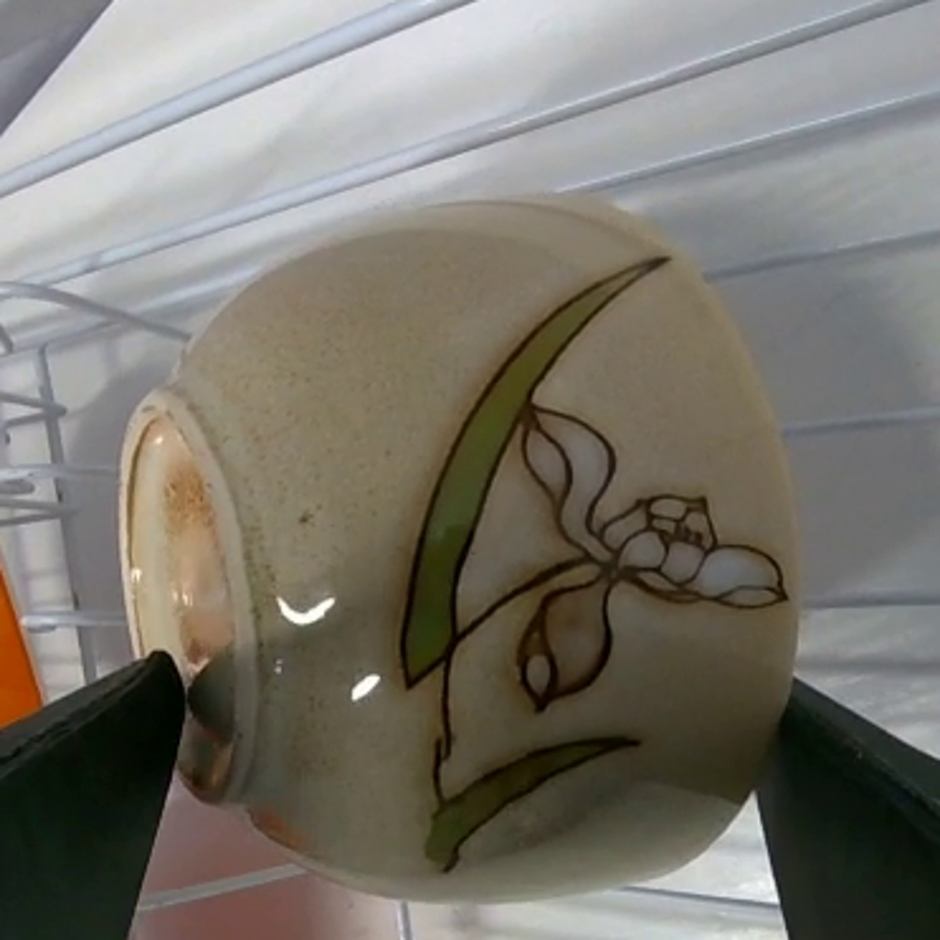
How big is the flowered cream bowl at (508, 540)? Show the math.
Physical span ≈ 8.7 cm
Edges: (417, 210), (503, 899)
Apparent span = √((503 - 417)² + (899 - 210)²) = 694 px
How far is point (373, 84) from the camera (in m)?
0.234
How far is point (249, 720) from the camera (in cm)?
11.7
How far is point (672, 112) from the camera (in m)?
0.197
